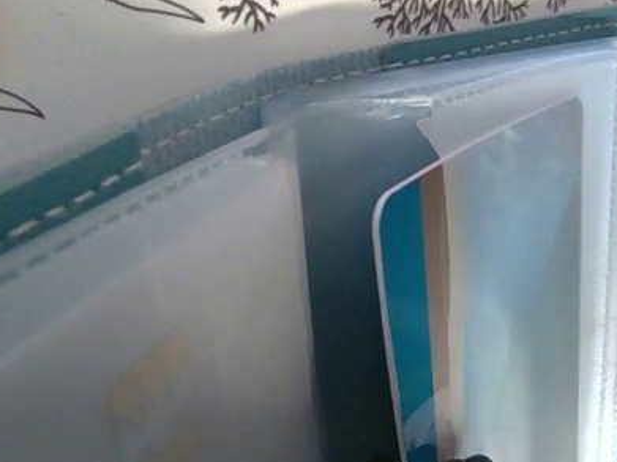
(1) Compute the norm of the vector from the point at column 381, row 119 to the point at column 141, row 161. [inches]
Solution: 1.1 inches
(2) Distance between the point at column 272, row 391 and the point at column 37, row 283 please
[inches]
Solution: 1.2 inches
(3) how far apart the point at column 92, row 439 and the point at column 193, row 320
[inches]
Solution: 0.6 inches
(4) Estimate the camera's range to the point at column 358, row 305. [inches]
Solution: 3.5 inches
